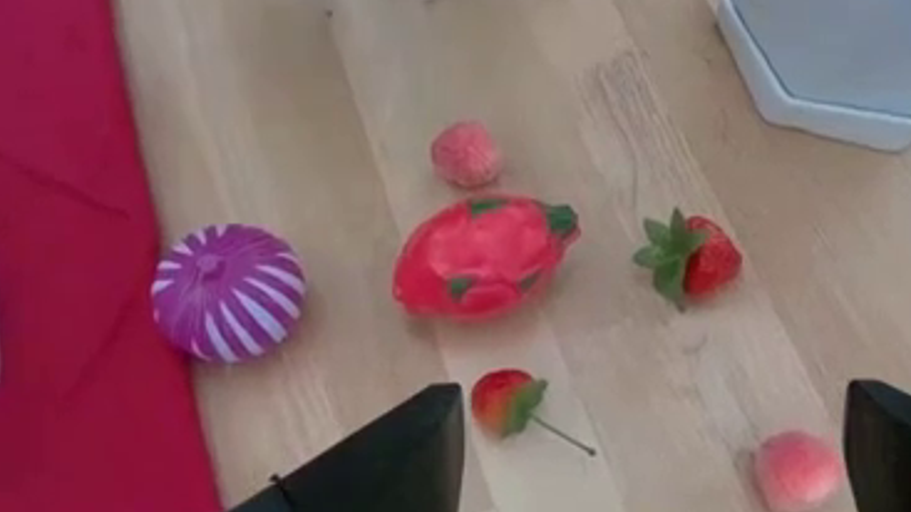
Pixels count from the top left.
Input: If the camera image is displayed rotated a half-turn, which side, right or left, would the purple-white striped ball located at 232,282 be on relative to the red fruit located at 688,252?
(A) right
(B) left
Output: A
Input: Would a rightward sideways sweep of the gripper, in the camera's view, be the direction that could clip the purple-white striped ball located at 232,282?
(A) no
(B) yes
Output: A
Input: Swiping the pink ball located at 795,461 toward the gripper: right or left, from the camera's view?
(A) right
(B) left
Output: B
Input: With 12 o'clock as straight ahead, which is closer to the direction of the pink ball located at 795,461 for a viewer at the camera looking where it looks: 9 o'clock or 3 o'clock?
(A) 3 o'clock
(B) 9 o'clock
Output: A
